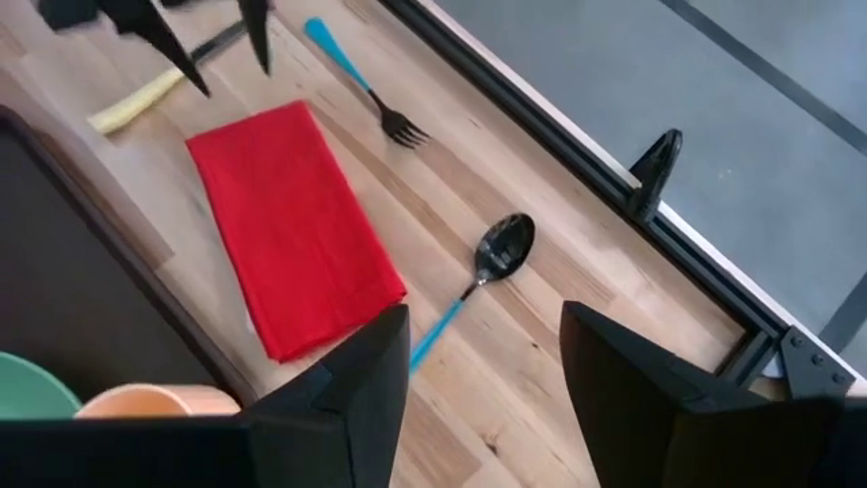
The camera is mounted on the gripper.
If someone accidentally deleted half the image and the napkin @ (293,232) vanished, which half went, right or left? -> left
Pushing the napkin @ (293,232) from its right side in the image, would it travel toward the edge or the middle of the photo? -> the edge
